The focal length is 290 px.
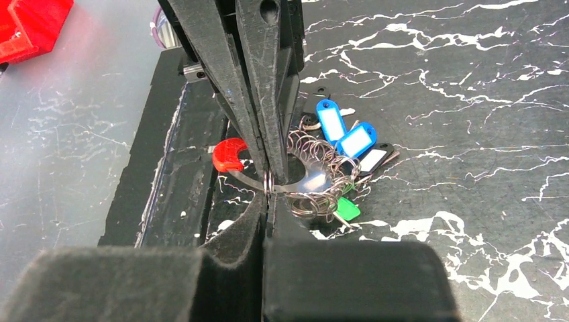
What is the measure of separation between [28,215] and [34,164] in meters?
0.080

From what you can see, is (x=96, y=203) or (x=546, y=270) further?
(x=96, y=203)

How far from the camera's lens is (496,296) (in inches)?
7.51

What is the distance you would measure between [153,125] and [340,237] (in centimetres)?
26.3

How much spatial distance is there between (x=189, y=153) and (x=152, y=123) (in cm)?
7.9

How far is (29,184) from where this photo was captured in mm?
383

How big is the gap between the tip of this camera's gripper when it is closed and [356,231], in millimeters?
114

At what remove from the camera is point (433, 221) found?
22.2 cm

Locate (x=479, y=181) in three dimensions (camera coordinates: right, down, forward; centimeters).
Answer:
(15.1, 1.4, 22.4)

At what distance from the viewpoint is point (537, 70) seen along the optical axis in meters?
0.249

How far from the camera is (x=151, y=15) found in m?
0.479

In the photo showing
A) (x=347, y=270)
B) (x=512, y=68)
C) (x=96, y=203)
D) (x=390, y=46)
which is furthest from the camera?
(x=96, y=203)

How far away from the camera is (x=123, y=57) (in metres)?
0.449

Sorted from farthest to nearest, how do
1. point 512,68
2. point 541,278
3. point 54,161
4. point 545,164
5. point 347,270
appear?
1. point 54,161
2. point 512,68
3. point 545,164
4. point 541,278
5. point 347,270

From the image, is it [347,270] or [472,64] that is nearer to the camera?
[347,270]

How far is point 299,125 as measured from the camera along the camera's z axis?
0.952ft

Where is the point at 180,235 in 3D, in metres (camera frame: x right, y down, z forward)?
(-0.102, 0.069, 0.283)

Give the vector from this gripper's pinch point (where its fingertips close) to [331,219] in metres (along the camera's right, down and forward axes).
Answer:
(0.046, 0.028, 0.087)

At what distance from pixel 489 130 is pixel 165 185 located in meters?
0.313

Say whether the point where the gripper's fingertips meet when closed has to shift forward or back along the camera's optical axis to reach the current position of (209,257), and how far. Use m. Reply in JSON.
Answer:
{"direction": "back", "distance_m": 0.109}

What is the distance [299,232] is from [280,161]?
0.057m

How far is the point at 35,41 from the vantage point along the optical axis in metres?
0.503

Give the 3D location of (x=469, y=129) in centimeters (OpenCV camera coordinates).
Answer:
(15.6, -2.9, 24.4)

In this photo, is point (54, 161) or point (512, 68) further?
point (54, 161)

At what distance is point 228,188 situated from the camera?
11.29 inches

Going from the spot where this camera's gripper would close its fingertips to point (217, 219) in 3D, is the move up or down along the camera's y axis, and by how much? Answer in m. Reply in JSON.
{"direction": "down", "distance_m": 0.035}

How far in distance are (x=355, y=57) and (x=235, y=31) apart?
0.207 metres
